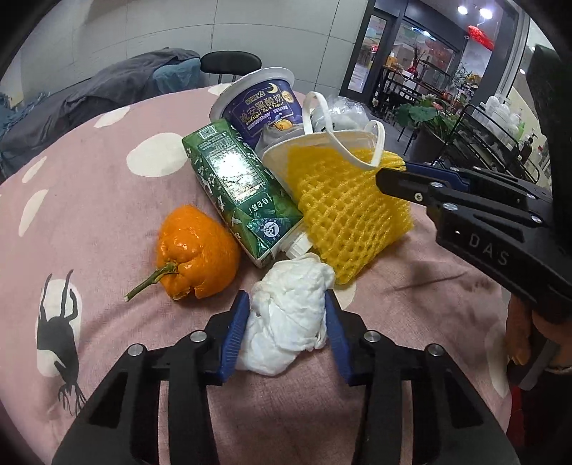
<question>Is the point at x=131, y=106 further back in the scene than the point at x=292, y=148? Reply YES or NO.</question>
<answer>YES</answer>
<question>The point at x=207, y=246 is how far from the camera (cm)? Round it. Leave out the unit.</question>
<answer>13</answer>
<question>Range to the point at x=222, y=235 (cm)? Round it. Leave out the unit.</question>
<answer>14</answer>
<question>Report the depth value at the point at x=281, y=301. Answer in cm. Round it. Leave out the unit.</question>
<answer>11</answer>
<question>Give the 3D distance separating the point at x=281, y=301 and the point at x=292, y=148. Answer in cm. Round it. Leave out the unit.</question>
<answer>9</answer>
<question>How much distance separates the camera from the point at x=290, y=387 (cm)? Round it. Leave out the unit.</question>
<answer>10</answer>
